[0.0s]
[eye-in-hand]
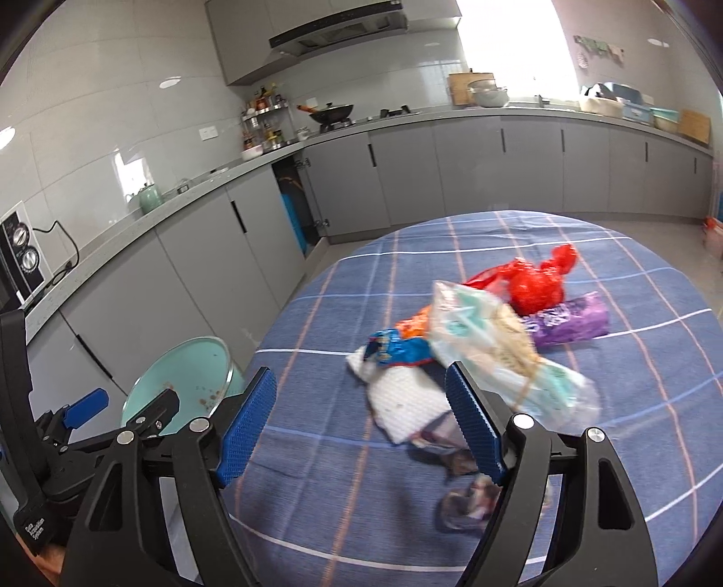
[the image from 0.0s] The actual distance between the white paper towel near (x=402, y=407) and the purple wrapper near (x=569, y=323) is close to 16.0 cm.
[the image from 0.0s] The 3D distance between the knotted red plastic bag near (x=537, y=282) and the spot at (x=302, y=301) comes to 27.5 cm.
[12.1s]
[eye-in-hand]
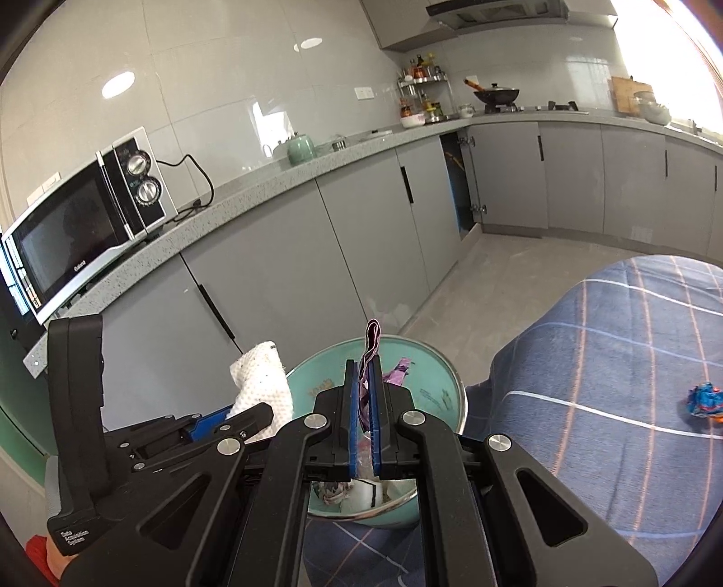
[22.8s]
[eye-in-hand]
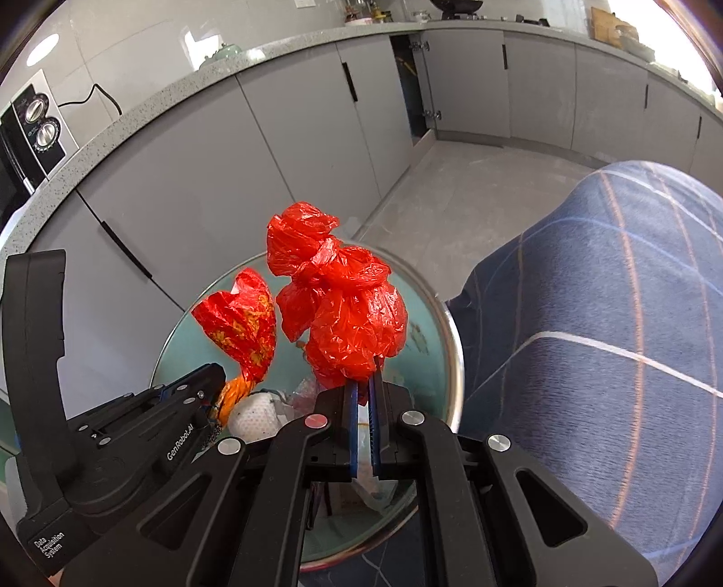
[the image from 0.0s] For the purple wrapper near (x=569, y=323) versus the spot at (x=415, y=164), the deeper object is the spot at (x=415, y=164).
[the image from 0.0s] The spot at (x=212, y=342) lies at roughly 37.4 cm from the camera.
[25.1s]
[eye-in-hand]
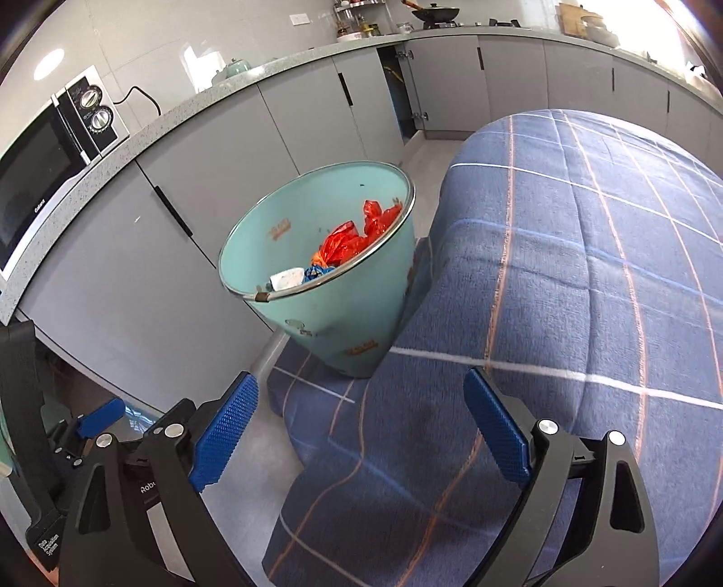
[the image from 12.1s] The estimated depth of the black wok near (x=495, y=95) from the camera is 121.2 cm.
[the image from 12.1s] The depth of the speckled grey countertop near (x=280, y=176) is 58.2 cm.
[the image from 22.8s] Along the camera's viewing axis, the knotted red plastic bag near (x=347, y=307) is 11.3 cm out.
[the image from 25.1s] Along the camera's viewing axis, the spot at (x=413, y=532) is 11.0 cm out.
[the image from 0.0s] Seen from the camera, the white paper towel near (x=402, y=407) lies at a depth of 19.4 cm.
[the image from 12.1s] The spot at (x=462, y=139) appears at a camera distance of 140.8 cm.
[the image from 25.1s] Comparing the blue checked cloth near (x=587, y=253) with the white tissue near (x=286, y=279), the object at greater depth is the white tissue.
